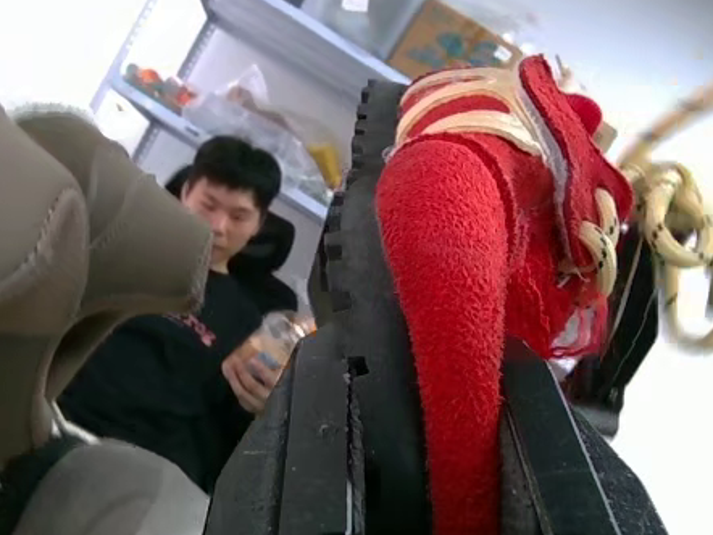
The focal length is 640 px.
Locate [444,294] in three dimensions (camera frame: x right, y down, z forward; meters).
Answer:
(0.010, 0.003, 0.075)

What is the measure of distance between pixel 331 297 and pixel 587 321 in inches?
2.17

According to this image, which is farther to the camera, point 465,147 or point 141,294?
point 141,294

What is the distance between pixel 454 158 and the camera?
0.303 ft

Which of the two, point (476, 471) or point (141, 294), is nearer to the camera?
point (476, 471)

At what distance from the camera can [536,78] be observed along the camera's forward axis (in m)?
0.122

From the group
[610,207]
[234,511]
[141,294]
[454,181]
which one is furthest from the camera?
[141,294]

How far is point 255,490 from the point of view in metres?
0.063

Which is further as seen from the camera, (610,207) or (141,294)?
(141,294)

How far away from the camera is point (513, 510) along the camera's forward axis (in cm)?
6.4

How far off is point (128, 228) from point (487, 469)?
0.143 m

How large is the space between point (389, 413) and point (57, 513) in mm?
147

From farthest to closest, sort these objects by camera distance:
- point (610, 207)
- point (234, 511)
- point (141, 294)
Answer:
point (141, 294), point (610, 207), point (234, 511)

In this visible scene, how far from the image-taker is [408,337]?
8.0 centimetres

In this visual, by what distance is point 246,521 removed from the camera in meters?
0.061

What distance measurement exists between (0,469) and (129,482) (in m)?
0.038

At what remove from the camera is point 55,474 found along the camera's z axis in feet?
0.596

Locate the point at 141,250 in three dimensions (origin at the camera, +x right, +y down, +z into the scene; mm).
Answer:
(-62, -5, 182)

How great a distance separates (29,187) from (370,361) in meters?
0.063

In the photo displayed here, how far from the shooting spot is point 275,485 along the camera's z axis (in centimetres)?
6.3

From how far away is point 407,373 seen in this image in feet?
0.247

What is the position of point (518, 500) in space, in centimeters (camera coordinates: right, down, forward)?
(1.6, 2.3, 6.3)

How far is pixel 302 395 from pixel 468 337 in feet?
0.066
